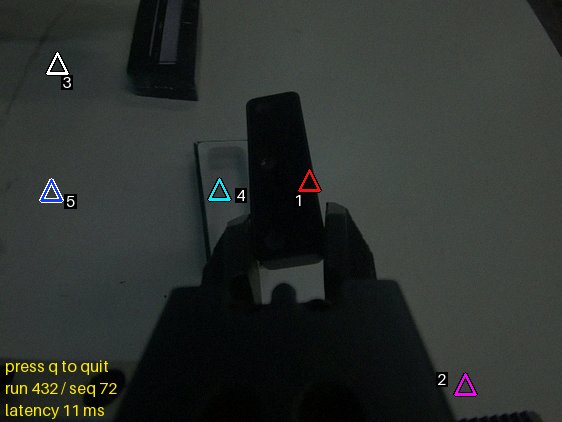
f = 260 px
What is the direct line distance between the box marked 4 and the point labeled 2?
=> 27.0 cm
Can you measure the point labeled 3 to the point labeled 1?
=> 27.4 cm
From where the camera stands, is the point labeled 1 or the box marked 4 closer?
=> the point labeled 1
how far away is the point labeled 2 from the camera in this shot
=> 22.2 cm
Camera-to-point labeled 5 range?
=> 19.6 cm
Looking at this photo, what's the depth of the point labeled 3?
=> 22.6 cm
